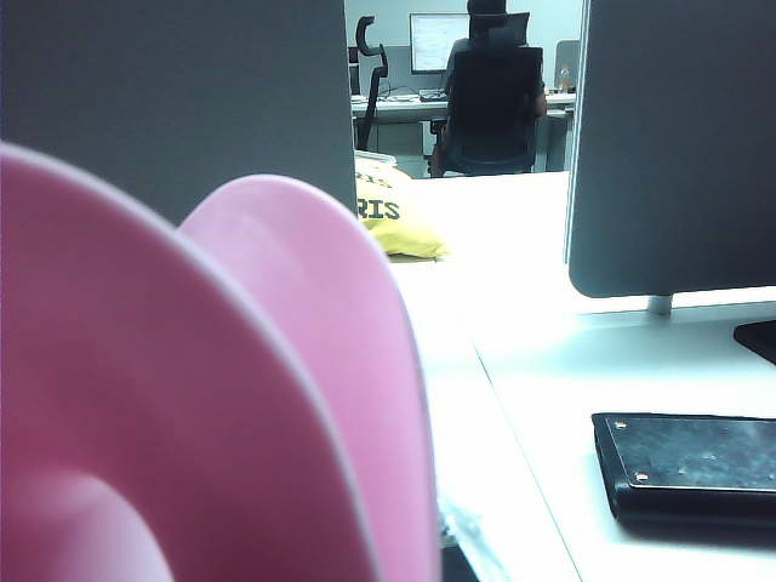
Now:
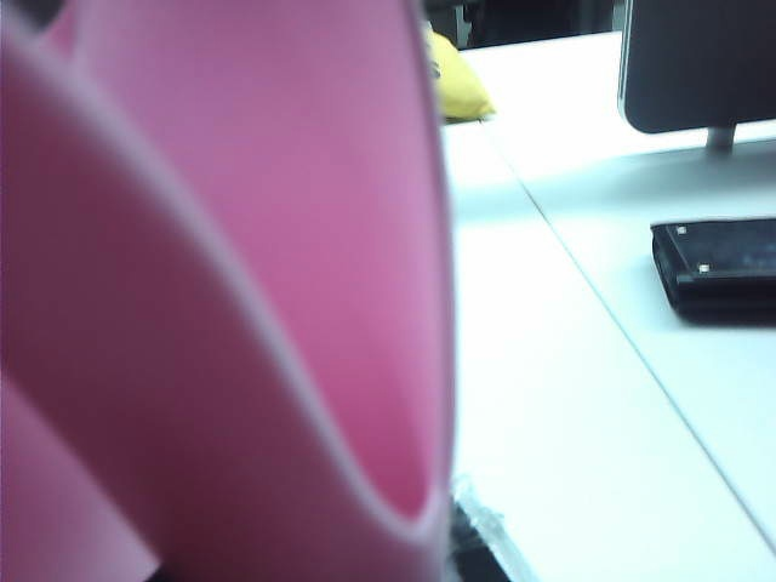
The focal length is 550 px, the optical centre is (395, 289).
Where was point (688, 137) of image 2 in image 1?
[630, 302]
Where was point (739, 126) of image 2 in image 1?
[676, 295]
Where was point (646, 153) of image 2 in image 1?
[593, 314]
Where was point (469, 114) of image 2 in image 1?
[425, 254]
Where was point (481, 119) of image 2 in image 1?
[436, 259]
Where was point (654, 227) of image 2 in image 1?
[594, 416]
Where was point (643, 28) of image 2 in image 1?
[584, 205]
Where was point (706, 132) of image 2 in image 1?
[646, 299]
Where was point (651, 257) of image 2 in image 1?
[594, 447]
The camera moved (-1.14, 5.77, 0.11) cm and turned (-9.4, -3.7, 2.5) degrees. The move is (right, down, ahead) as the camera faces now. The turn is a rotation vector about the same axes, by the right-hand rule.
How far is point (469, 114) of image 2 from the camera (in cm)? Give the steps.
In image 1: (425, 254)
Lens distortion: small
Corrected for the turn = (425, 254) rotated by (9.4, 3.7, -2.5) degrees = (458, 159)
Shift in y = 159 - 114 = 45 px
Pixels from centre = 159 - 289 = -130 px
Depth = (focal length * move down - pixels from centre * move ahead) / shift = (550 * 5.77 - (-130) * 0.11) / 45 = (3173.5 - (-14.3)) / 45 = 3187.8 / 45 = 70.8 cm
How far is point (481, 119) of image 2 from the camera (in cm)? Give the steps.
In image 1: (436, 259)
Lens distortion: small
Corrected for the turn = (436, 259) rotated by (9.4, 3.7, -2.5) degrees = (470, 164)
Shift in y = 164 - 119 = 45 px
Pixels from centre = 164 - 289 = -125 px
Depth = (focal length * move down - pixels from centre * move ahead) / shift = (550 * 5.77 - (-125) * 0.11) / 45 = (3173.5 - (-13.75)) / 45 = 3187.25 / 45 = 70.8 cm
